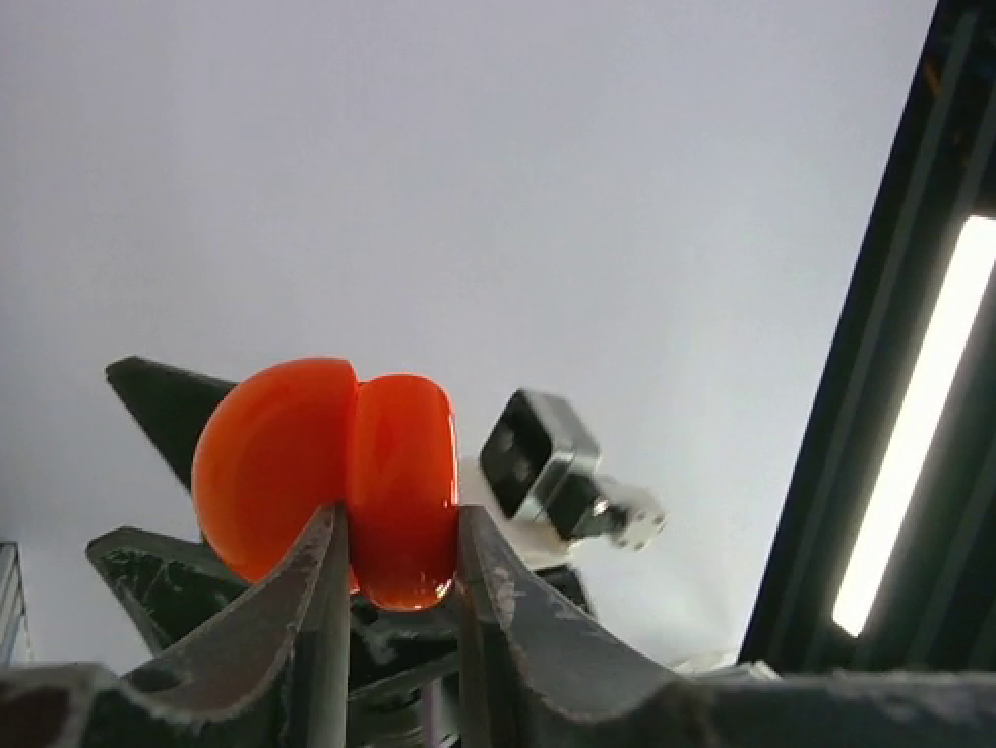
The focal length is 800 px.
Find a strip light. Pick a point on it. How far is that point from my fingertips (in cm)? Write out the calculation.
Where the fingertips would meet: at (402, 517), depth ≈ 14.9 cm
Strip light: at (915, 427), depth ≈ 211.0 cm
Forward = object depth - fingertip depth = 211.0 - 14.9 = 196.1 cm
Right of the fingertips ≈ 134.7 cm
Down from the fingertips ≈ 1.5 cm
Total distance = √(forward² + right² + down²) = √(196.1² + 134.7² + 1.5²) = 237.9 cm
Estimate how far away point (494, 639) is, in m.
0.092
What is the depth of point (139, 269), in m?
0.679
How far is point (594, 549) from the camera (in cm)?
94.4
